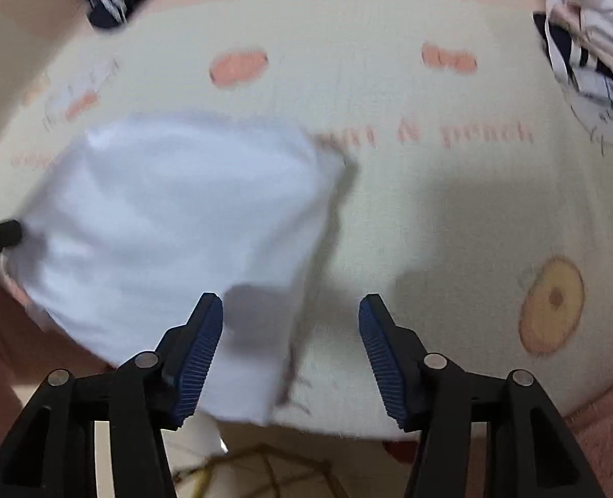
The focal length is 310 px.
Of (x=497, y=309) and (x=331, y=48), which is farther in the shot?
(x=331, y=48)

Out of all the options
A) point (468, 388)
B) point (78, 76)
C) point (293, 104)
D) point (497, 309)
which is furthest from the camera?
point (78, 76)

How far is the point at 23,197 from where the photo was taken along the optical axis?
0.187 m

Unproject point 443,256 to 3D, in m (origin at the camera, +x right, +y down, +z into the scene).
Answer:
(0.058, 0.004, 0.124)

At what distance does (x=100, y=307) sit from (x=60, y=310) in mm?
37

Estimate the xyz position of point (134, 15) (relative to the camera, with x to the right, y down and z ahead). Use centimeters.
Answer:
(-22.5, -30.7, 28.1)

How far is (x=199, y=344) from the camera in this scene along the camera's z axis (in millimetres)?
87

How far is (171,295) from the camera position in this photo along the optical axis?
13.9cm

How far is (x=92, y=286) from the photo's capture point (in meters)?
0.145

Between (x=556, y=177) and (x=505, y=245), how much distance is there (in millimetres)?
55

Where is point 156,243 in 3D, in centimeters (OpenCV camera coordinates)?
(-7.6, -0.2, 14.7)

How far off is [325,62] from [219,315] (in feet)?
0.532

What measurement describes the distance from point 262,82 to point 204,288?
5.11 inches

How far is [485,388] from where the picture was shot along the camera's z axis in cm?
6.8

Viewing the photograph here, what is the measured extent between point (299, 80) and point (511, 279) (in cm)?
15.9

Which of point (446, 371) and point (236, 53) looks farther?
point (236, 53)

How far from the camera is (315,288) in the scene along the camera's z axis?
130 mm

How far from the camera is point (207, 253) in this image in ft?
0.465

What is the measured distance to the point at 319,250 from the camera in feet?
0.443

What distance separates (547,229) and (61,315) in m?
0.266

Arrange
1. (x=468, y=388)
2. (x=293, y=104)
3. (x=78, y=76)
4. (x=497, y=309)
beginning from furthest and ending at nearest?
1. (x=78, y=76)
2. (x=293, y=104)
3. (x=497, y=309)
4. (x=468, y=388)

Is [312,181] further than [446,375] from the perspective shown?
Yes

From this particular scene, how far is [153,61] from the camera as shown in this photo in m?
0.214
